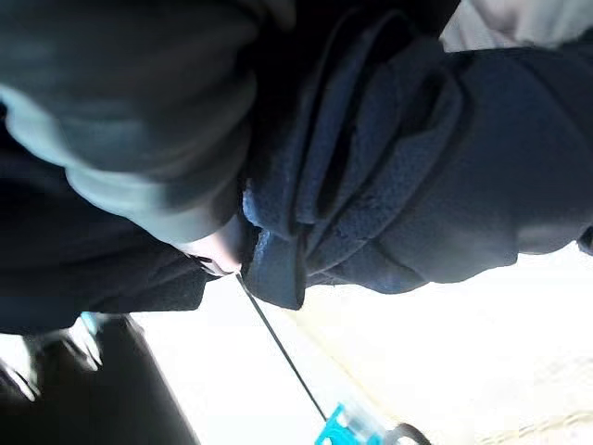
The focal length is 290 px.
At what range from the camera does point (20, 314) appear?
87mm

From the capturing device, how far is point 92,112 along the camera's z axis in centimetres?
4.7

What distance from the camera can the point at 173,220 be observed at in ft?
0.218

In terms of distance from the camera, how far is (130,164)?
5.5cm

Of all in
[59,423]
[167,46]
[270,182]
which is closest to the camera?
[167,46]

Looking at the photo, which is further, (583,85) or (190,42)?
(583,85)

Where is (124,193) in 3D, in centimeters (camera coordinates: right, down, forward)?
(-3.3, -0.9, 6.1)

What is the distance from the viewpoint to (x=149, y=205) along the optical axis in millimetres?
63

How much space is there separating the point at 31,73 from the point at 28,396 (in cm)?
10.5

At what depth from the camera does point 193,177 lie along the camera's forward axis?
62 mm

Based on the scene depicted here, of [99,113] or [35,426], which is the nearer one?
[99,113]

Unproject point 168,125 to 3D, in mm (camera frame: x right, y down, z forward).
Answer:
(-20, -20, 52)

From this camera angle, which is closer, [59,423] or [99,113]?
[99,113]

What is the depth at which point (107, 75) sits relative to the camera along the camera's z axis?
43 millimetres

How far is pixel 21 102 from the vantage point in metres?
0.046

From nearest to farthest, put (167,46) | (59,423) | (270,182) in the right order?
(167,46)
(270,182)
(59,423)

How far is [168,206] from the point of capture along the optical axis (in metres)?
0.064

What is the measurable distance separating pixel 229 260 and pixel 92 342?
7.2cm

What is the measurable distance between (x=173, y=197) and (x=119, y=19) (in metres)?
0.032

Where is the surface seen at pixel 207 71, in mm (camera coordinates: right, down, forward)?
(-13, -29, 51)

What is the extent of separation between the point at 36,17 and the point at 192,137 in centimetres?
2.5
